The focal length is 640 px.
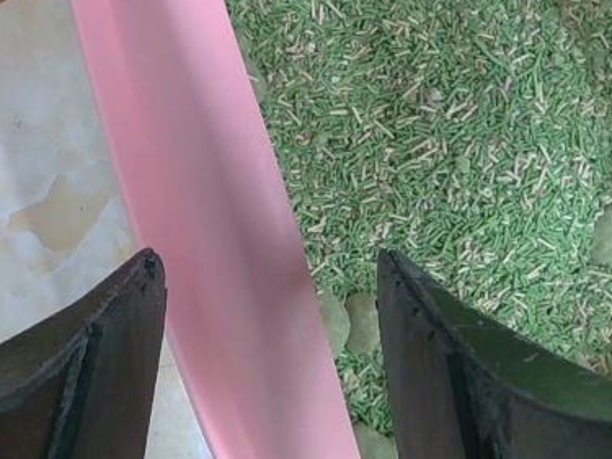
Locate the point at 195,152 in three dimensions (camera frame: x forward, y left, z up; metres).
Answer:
(0.155, 0.027, 0.019)

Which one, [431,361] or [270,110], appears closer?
[431,361]

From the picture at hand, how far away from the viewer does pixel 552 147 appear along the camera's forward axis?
0.967 feet

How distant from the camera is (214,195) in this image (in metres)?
0.15

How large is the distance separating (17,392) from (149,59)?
0.11m

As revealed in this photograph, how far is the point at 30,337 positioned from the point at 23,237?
192mm

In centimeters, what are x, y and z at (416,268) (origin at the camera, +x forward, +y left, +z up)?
(13.2, -2.2, -0.8)

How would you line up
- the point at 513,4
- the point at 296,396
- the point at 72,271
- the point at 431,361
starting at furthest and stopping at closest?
1. the point at 513,4
2. the point at 72,271
3. the point at 296,396
4. the point at 431,361

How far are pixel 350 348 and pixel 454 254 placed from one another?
6.1 centimetres

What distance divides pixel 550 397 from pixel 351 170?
208 mm

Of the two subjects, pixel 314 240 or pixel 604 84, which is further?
pixel 604 84

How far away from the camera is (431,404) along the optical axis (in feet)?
0.33

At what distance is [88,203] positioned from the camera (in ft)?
0.90

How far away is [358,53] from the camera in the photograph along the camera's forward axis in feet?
0.91

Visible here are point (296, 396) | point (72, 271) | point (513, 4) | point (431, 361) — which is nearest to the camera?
point (431, 361)

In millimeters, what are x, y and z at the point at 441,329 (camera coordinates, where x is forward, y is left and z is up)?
(99, -20, -15)

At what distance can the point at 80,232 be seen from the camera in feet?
0.90

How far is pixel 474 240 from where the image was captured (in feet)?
0.93

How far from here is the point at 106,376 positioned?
9.7 centimetres

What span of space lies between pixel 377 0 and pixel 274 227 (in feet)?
0.57

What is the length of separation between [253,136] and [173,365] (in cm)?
16.3

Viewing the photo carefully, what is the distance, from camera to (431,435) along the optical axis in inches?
4.02
